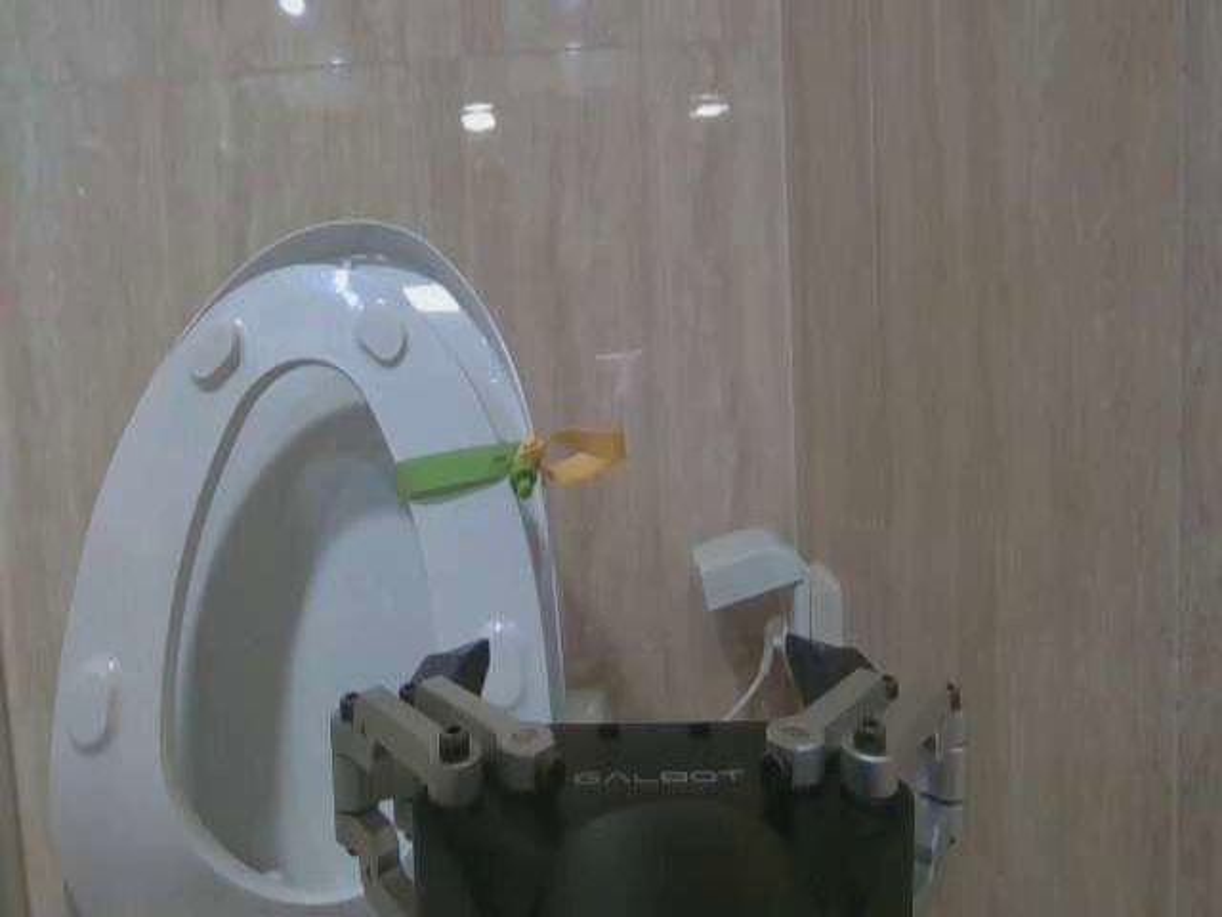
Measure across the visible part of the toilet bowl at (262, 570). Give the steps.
Actual size ≈ 34.9 cm
Opposite edges: (79, 570), (550, 570)
Apparent size = 550 - 79 = 471 px
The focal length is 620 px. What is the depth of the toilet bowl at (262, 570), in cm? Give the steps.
Distance = focal length * actual size / apparent size = 620 * 34.9 / 471 = 45.9 cm
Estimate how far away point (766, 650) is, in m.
0.731
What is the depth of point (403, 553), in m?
0.525
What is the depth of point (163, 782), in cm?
43.6
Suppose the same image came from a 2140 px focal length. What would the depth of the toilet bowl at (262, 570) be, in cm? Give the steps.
Distance = focal length * actual size / apparent size = 2140 * 34.9 / 471 = 158.6 cm
